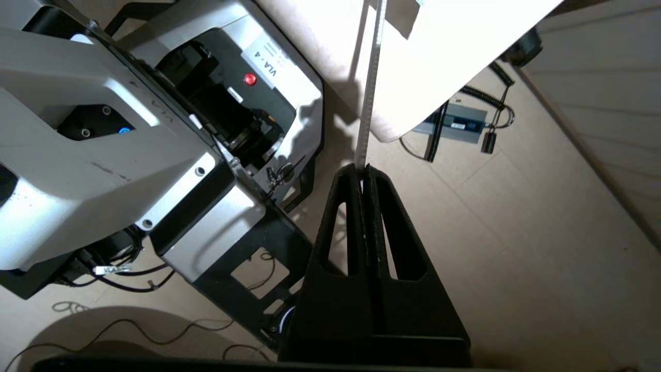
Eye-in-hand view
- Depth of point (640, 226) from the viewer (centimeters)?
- Approx. 115.0 centimeters
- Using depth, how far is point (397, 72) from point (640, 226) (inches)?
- Approx. 53.6 inches
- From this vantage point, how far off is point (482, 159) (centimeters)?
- Approx. 109.7 centimeters
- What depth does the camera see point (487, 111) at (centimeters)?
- Approx. 102.1 centimeters
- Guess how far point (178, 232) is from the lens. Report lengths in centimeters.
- Approx. 35.6 centimeters
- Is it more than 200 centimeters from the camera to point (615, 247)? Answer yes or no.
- No
